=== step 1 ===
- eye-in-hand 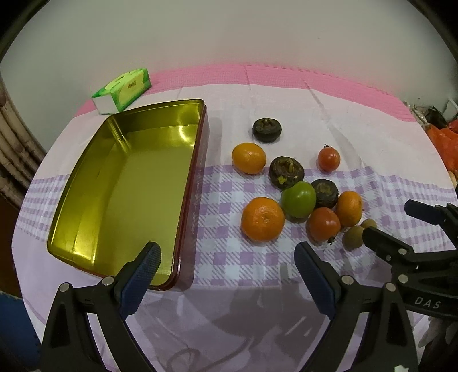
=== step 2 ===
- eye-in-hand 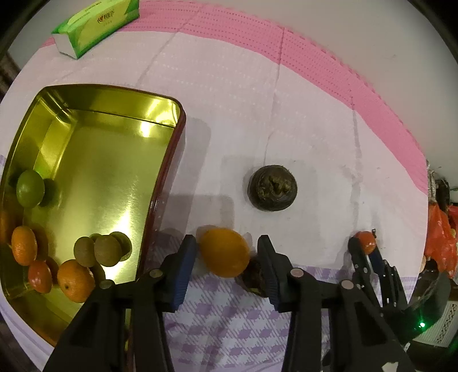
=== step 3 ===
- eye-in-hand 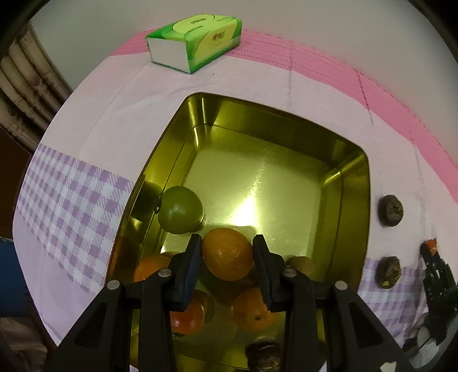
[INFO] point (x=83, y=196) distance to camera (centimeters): 15.5
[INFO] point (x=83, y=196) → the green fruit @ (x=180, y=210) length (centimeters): 13.9
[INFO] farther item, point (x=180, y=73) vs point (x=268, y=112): point (x=180, y=73)
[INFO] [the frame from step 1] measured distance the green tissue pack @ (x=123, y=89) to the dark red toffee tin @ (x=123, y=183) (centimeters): 26.2
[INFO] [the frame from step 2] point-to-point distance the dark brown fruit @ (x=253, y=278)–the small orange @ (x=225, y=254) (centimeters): 3.7
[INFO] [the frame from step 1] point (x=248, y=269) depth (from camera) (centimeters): 15.3
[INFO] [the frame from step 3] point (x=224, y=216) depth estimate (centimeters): 15.5
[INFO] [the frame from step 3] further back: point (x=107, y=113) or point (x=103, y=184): point (x=107, y=113)
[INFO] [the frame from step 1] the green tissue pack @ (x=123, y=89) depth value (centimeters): 30.1
